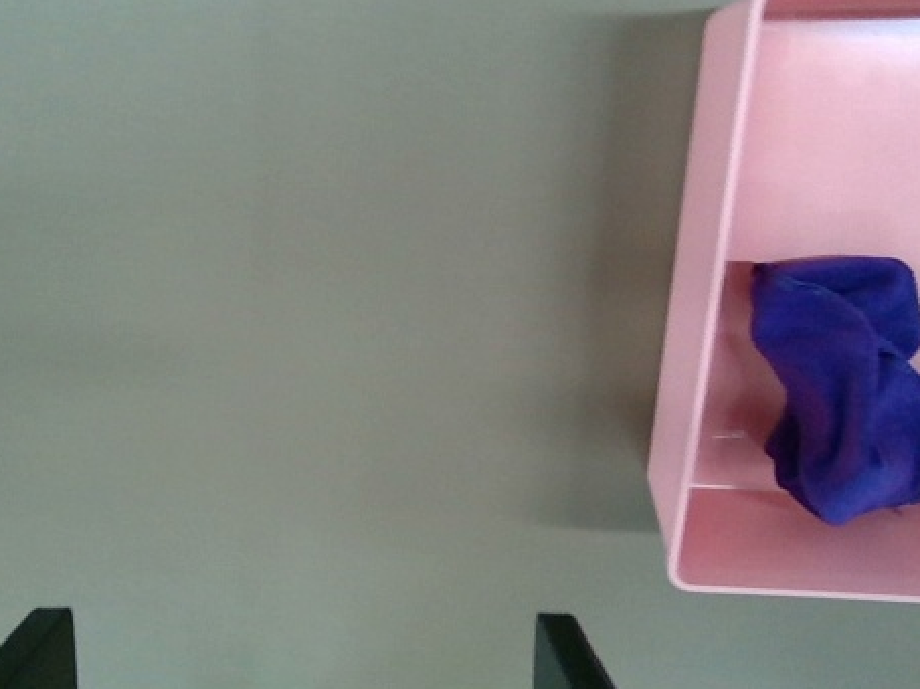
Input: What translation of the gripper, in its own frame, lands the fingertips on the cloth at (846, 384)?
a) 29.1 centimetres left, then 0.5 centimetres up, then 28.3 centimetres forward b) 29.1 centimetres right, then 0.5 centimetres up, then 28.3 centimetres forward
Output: b)
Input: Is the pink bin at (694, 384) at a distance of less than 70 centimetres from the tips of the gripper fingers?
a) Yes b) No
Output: a)
